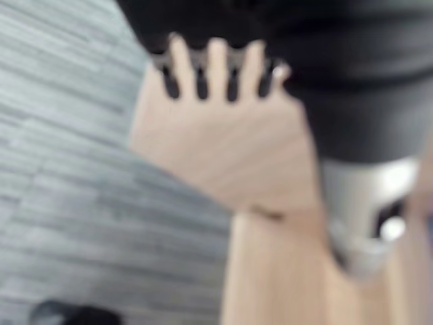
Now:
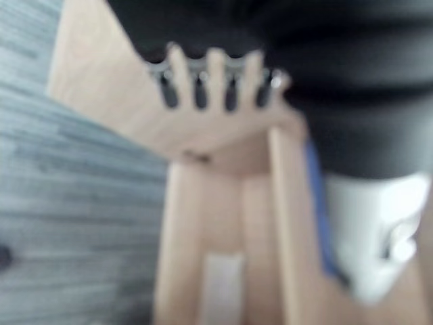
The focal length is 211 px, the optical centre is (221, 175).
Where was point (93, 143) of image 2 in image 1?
[162, 191]
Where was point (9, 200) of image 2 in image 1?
[85, 248]
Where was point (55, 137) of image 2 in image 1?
[130, 186]
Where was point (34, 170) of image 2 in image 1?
[110, 218]
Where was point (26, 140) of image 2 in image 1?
[106, 188]
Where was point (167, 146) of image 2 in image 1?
[233, 198]
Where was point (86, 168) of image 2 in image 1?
[155, 217]
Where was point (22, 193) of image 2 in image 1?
[97, 241]
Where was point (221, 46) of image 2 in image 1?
on the gripper
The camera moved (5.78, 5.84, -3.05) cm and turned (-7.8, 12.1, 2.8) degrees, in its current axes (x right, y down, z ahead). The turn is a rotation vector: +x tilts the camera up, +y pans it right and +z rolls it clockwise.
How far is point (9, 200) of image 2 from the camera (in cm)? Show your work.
Match in image 1: (85, 248)
Lens distortion: small
Corrected for the turn = (85, 248) rotated by (7.8, -12.1, -2.8) degrees = (23, 235)
Parallax in y = 235 - 200 = 35 px
Pixels from centre = 235 - 175 = 60 px
Depth = (focal length · move down - pixels from centre · move ahead) / parallax = (211 · 5.84 - 60 · (-3.05)) / 35 = (1232.24 - (-183)) / 35 = 1415.24 / 35 = 40.4 cm
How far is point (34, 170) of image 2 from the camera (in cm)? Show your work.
Match in image 1: (110, 218)
Lens distortion: small
Corrected for the turn = (110, 218) rotated by (7.8, -12.1, -2.8) degrees = (50, 200)
Parallax in y = 200 - 170 = 30 px
Pixels from centre = 200 - 175 = 25 px
Depth = (focal length · move down - pixels from centre · move ahead) / parallax = (211 · 5.84 - 25 · (-3.05)) / 30 = (1232.24 - (-76.25)) / 30 = 1308.49 / 30 = 43.6 cm
